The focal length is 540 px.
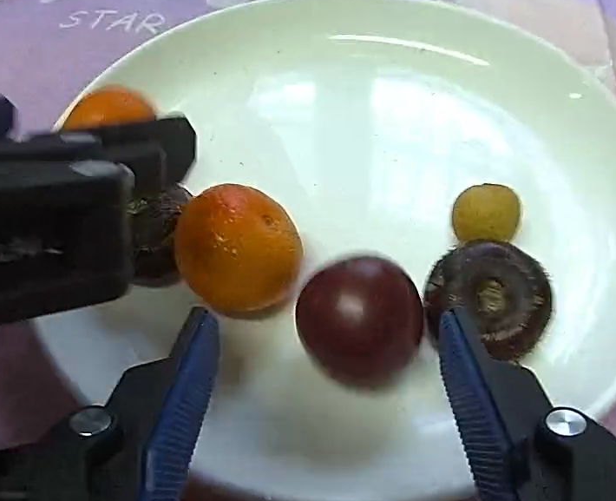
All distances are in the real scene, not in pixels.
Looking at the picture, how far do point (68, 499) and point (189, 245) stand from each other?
0.114 meters

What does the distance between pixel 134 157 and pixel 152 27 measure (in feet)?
0.774

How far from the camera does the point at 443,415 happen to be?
0.524 feet

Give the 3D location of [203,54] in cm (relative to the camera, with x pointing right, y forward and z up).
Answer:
(-5.5, 26.0, 10.0)

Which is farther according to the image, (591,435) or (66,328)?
(66,328)

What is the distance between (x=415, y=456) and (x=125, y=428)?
0.302 ft

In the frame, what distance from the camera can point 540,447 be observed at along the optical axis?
0.253 feet

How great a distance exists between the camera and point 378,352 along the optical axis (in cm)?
14.6

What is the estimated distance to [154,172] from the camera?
0.387 feet

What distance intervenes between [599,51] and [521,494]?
27.1 centimetres

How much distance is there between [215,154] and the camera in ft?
0.787

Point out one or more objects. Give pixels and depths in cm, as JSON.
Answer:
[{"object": "blurred dark red fruit", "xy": [358, 318], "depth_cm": 14.5}]

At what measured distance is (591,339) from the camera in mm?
158

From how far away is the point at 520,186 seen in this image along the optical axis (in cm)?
21.3

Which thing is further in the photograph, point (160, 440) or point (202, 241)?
point (202, 241)

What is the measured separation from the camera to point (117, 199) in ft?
0.245

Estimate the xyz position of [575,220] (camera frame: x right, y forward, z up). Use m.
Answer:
(0.108, 0.198, 0.010)

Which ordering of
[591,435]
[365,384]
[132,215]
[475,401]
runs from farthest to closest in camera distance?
[132,215] > [365,384] > [475,401] > [591,435]
